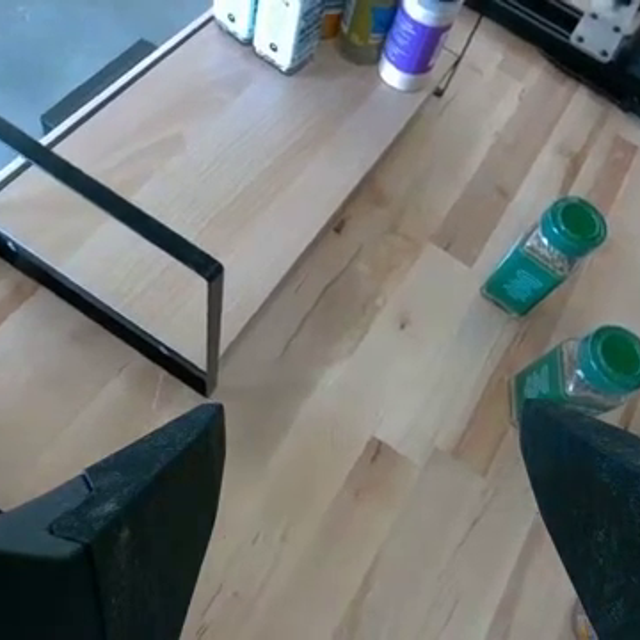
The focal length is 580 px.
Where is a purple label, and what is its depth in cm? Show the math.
Position in the image: (415, 38)
Endpoints: (390, 35), (438, 53)
Size in pixels = √((438 − 390)² + (53 − 35)²) = 51 px
Physical size ≈ 4.3 cm
Depth = focal length × physical size / size in pixels = 580 × 4.3 / 51 = 48.9 cm
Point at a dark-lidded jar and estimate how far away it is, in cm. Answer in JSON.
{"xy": [566, 237], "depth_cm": 40.1}
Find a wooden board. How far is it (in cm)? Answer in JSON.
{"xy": [379, 539], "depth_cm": 39.3}
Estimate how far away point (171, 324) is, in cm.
38.2
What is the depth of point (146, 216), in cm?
25.7
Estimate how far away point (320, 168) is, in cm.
46.2
